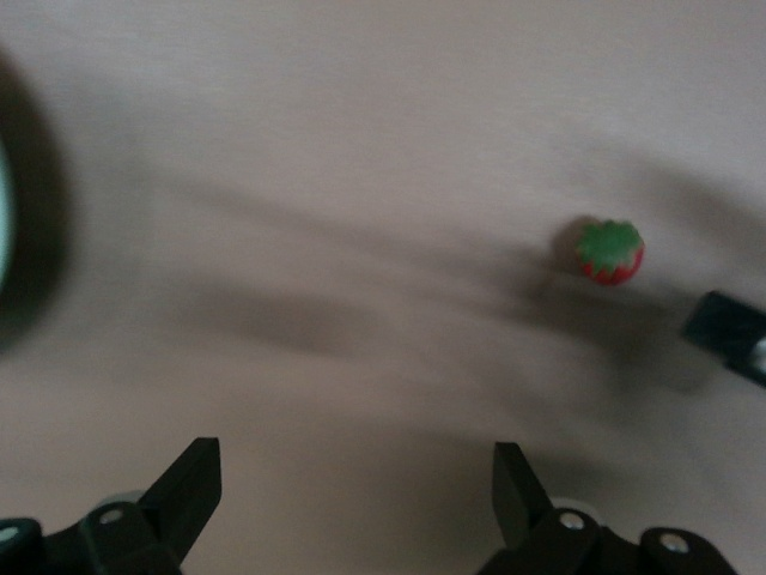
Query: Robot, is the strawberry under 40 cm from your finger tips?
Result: yes
